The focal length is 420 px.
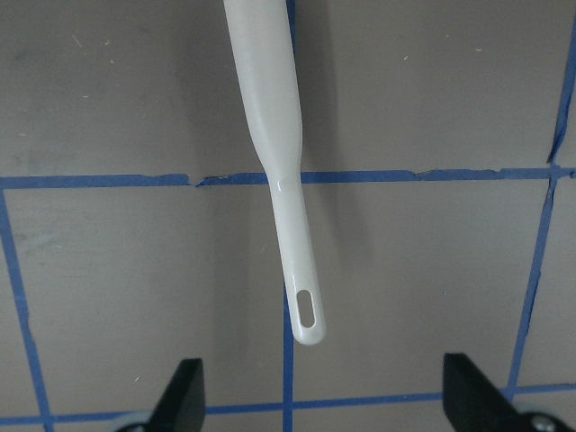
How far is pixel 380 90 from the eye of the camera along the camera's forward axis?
0.335 meters

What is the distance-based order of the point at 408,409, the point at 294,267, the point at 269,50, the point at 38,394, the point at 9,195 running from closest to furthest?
the point at 269,50 → the point at 294,267 → the point at 9,195 → the point at 38,394 → the point at 408,409

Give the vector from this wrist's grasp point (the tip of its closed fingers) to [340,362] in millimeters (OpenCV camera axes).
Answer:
(39, 87, 257)

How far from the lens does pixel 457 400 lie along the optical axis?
0.133 meters

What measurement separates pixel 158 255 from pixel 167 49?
169 millimetres

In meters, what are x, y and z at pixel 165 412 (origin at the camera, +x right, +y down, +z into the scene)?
(-0.033, 0.053, 0.113)

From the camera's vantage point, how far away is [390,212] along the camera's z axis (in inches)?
14.57

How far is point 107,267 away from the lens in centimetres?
36.6

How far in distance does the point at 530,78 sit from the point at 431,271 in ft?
0.604

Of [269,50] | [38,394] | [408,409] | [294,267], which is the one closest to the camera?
[269,50]

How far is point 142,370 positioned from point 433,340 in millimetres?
287

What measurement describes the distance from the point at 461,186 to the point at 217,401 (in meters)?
0.314

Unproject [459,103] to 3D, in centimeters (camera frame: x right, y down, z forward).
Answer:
(14.0, -9.4, 34.4)

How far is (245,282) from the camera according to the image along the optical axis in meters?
0.381

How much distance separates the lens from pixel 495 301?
1.341ft

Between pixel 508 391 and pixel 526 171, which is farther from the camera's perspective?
pixel 508 391

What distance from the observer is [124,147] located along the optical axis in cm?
33.5

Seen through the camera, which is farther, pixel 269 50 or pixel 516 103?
pixel 516 103

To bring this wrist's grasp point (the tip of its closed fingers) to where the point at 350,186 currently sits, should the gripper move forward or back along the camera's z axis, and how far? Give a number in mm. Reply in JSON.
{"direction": "forward", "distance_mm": 199}

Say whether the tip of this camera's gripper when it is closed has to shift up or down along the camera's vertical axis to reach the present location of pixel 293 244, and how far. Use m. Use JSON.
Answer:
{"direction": "up", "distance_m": 0.039}

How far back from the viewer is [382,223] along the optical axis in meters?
0.373

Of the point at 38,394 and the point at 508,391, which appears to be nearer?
the point at 38,394

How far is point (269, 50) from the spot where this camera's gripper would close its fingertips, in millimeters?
200

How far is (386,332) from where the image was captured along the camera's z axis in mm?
410

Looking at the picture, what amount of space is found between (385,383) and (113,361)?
27.1 cm

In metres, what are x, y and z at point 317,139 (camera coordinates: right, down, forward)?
(0.023, -0.064, 0.343)

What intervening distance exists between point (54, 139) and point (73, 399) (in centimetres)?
25.3
